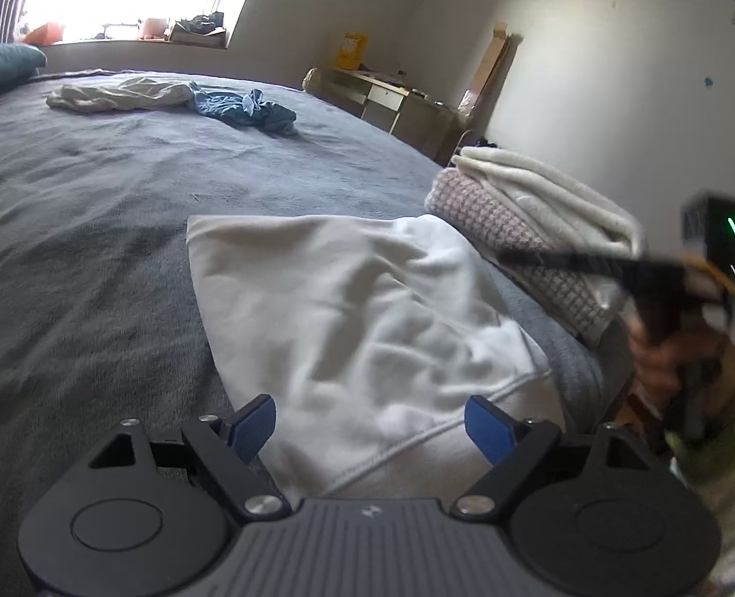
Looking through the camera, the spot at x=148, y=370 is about 17.8 centimeters away.
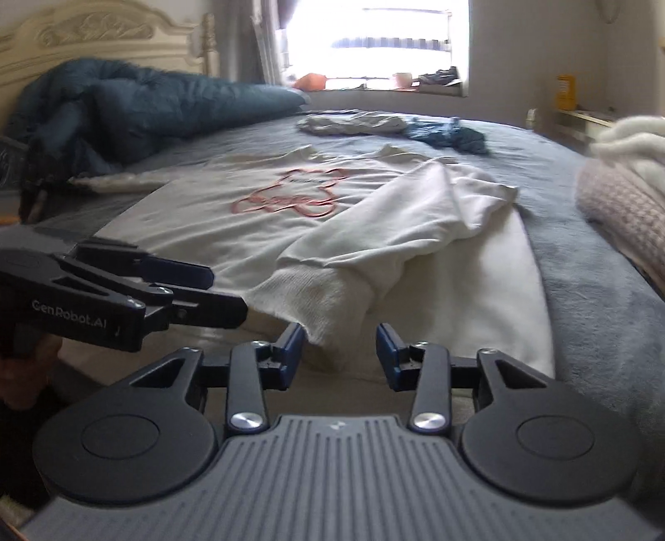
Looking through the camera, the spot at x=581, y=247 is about 25.9 centimeters away.
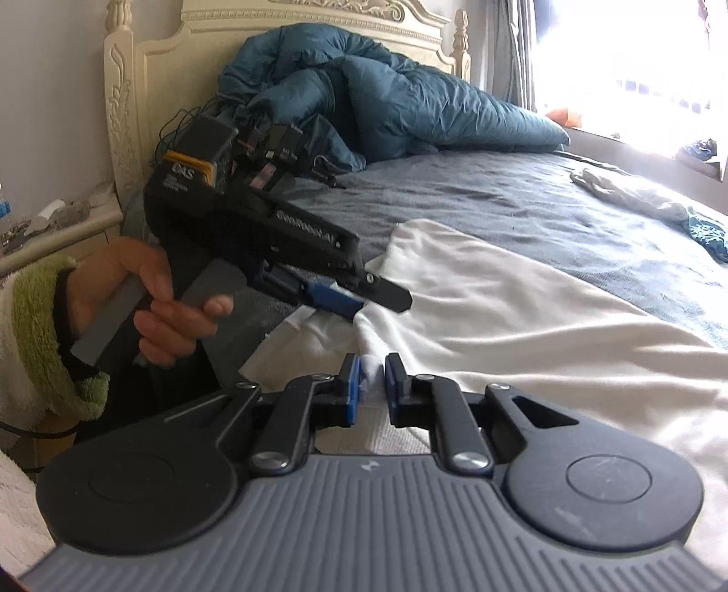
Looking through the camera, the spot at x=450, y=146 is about 106.2 centimeters away.
